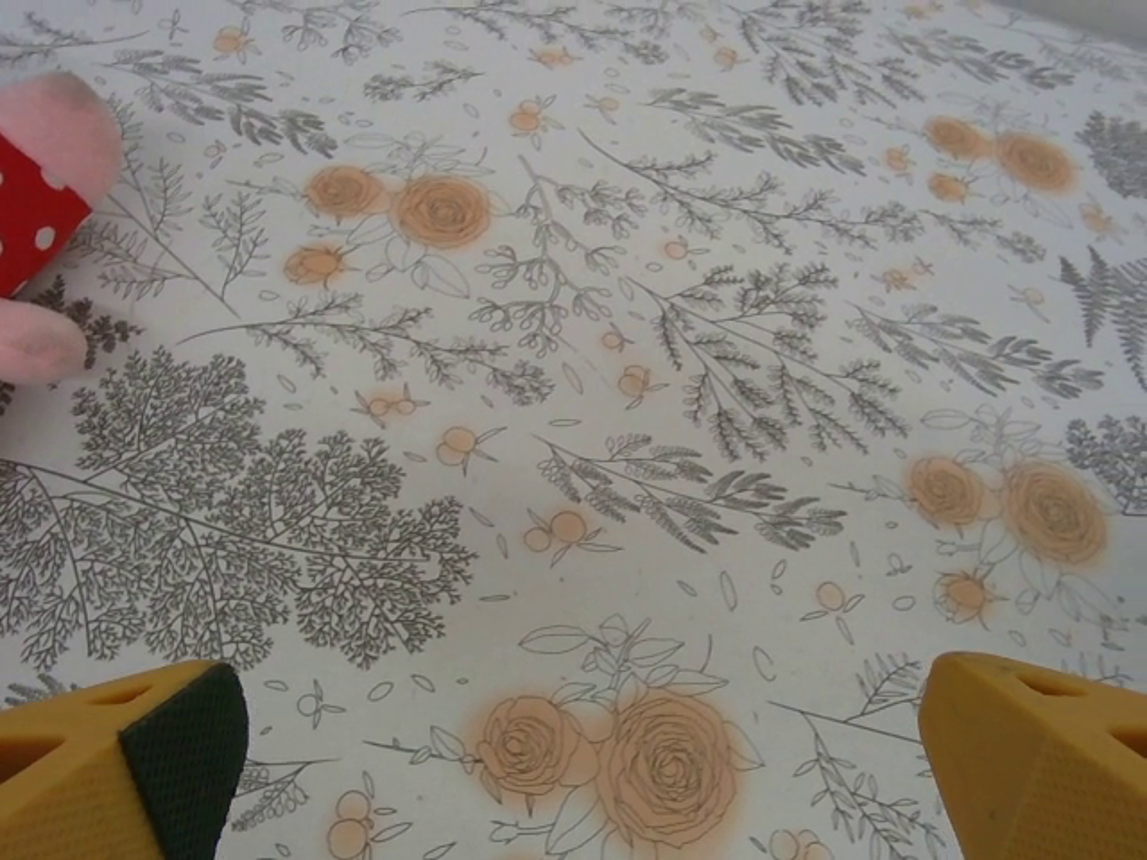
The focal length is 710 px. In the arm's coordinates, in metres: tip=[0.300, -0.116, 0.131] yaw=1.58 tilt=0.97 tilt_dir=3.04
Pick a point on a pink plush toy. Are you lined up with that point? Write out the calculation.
Pink plush toy: pixel (61, 147)
Going straight down, the gripper lands at: (517, 765)
Gap right in the picture ≈ -0.154 m
Gap up in the picture ≈ 0.175 m
Picture right, in the arm's axes = (cos(yaw), sin(yaw)) = (cos(1.58), sin(1.58)) = (-0.009, 1.000)
Picture up, in the arm's axes = (-sin(yaw), cos(yaw)) = (-1.000, -0.009)
Move = gap right × picture right + gap up × picture up = -0.154 × (-0.009, 1.000) + 0.175 × (-1.000, -0.009) = (-0.174, -0.156) m
Goal = tip + move = (0.300, -0.116) + (-0.174, -0.156) = (0.126, -0.272) m
Distance to move = √((-0.174)² + (-0.156)²) = 0.234 m
Lined up (within 0.02 m)? 0.234 ≥ 0.02, so no
